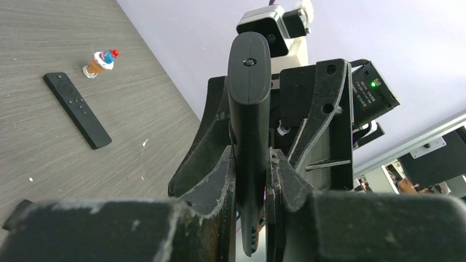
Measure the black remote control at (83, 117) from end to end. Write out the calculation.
Actual size ≈ 15.1 cm
Edges: (52, 72), (103, 146)
Apparent size = √((103 - 52)² + (146 - 72)²) = 90 px
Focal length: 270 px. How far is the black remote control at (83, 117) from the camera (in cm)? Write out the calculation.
Distance from the camera = focal length × actual size / apparent size = 270 × 15.1 / 90 = 45.3 cm
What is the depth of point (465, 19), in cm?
72.0
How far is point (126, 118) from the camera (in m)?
0.566
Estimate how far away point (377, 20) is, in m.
0.750
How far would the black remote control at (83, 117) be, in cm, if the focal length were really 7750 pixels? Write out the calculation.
Distance from the camera = focal length × actual size / apparent size = 7750 × 15.1 / 90 = 1300.3 cm
